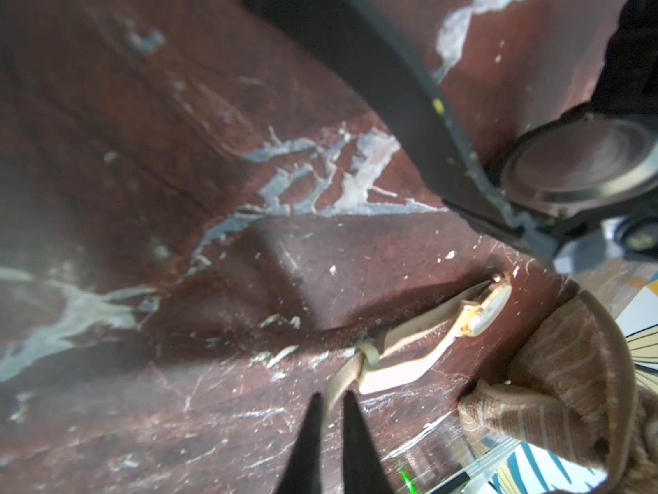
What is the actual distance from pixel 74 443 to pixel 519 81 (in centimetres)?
16.6

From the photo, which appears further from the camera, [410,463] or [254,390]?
[410,463]

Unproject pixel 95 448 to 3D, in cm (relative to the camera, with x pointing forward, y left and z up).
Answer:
(8.3, 6.9, -5.6)

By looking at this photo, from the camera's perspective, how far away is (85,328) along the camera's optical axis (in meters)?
0.065

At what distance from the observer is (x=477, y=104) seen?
0.273ft

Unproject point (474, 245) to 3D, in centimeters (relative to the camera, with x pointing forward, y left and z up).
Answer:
(12.1, -6.4, 0.1)

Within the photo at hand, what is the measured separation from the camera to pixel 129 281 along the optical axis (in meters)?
0.064

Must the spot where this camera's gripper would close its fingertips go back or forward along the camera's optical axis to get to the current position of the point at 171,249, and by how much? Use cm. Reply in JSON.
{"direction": "back", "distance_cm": 3.1}

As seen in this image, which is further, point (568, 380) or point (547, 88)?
point (568, 380)

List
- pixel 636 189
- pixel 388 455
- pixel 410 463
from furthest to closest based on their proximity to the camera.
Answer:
pixel 410 463 > pixel 388 455 > pixel 636 189

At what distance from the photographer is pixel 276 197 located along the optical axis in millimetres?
70

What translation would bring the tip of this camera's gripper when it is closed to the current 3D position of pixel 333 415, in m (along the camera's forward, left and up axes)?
(0.044, -0.001, -0.029)

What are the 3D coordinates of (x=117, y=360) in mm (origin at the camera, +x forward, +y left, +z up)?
(72, 55, -27)

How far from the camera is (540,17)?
0.078 m

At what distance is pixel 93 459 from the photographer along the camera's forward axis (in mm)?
84

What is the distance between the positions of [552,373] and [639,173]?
194 mm

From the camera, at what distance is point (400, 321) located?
124 millimetres

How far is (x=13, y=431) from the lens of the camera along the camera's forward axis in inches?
2.72

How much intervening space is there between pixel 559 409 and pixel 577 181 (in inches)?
7.15

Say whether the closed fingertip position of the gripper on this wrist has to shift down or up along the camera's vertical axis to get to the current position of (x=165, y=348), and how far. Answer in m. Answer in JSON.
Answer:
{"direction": "up", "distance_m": 0.024}

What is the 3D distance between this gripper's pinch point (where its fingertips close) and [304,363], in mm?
18

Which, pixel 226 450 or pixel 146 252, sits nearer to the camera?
pixel 146 252

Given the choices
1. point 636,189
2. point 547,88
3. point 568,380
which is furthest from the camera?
point 568,380

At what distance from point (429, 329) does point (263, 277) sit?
85mm

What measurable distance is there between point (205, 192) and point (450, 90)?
7.0 centimetres

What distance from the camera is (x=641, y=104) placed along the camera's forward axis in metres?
0.073

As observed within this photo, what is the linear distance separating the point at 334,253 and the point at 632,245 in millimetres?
72
